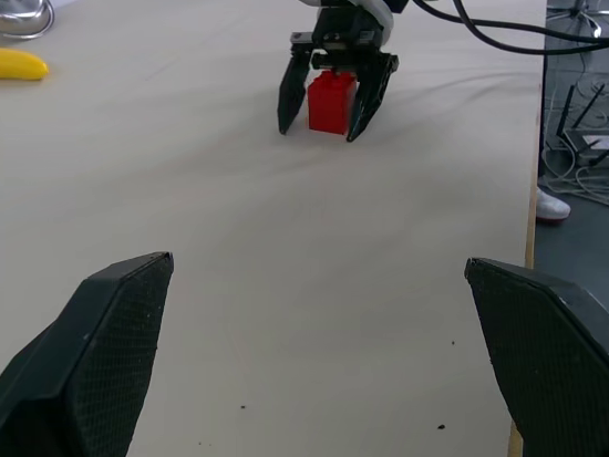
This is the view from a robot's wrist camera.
(1) The red cube — depth? In centimetres, please. Answer in a sentence.
Solution: Seen from the camera, the red cube lies at a depth of 35.9 cm.
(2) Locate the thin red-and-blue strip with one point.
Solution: I can't spot any thin red-and-blue strip.
